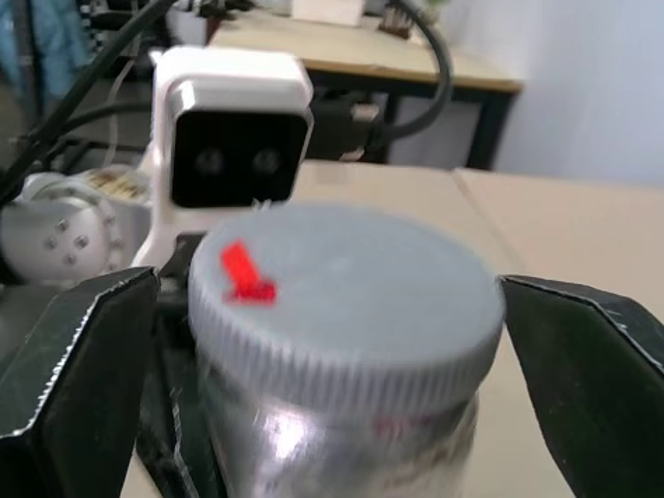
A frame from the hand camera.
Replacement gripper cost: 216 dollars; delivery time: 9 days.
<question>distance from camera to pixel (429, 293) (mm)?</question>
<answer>93 mm</answer>
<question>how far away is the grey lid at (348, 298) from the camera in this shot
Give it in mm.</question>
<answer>88 mm</answer>
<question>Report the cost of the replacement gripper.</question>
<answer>216 dollars</answer>
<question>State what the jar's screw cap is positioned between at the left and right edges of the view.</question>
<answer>It is between two black gripper fingers.</answer>
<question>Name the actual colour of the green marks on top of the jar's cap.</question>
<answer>Red</answer>
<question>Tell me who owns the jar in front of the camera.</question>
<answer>The photo can't show who owns the jar.</answer>
